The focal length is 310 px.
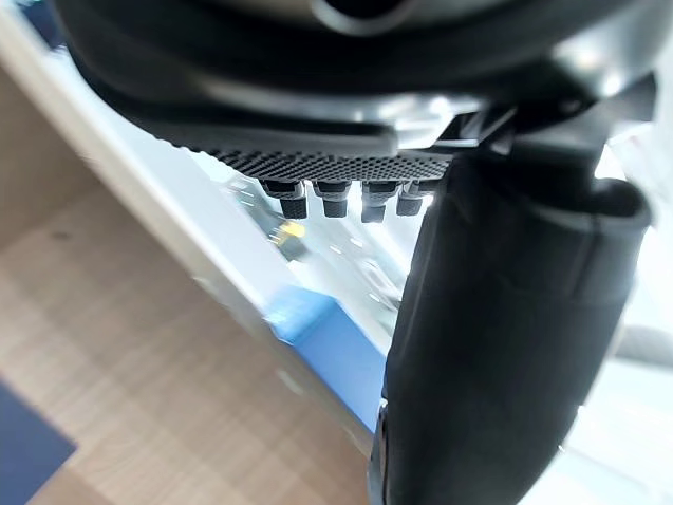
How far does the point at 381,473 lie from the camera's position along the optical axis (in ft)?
0.234

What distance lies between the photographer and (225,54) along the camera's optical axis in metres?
0.042

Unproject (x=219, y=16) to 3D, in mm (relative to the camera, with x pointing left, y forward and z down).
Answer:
(14, 39, -28)

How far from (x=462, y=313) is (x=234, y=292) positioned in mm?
190

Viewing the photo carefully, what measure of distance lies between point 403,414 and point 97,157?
0.231m

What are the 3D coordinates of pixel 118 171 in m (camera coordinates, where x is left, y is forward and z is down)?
(0.134, 0.204, -0.050)

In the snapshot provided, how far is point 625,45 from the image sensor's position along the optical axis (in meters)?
0.037

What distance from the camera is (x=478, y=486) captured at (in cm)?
5.7

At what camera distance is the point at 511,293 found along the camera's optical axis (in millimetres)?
44

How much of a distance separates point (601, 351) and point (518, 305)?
1.6cm

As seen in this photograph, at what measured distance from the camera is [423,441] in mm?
57

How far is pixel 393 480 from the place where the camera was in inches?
2.62

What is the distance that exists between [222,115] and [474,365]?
0.054 meters

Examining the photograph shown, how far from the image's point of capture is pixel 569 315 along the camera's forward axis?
0.043 m

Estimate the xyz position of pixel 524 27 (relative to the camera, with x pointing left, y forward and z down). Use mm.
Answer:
(-22, 37, -26)

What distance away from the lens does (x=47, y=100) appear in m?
0.197
